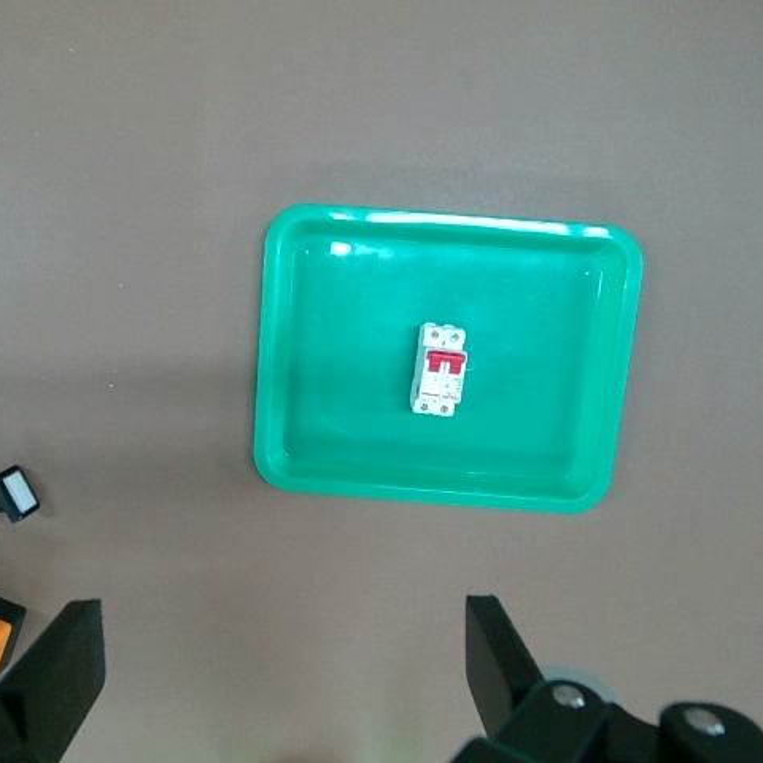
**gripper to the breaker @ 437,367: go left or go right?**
right

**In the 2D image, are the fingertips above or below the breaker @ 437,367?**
below

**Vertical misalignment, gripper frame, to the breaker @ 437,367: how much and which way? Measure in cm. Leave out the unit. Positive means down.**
-3.2

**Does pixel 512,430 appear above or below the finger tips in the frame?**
above

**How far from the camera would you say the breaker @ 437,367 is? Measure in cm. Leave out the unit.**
51.9

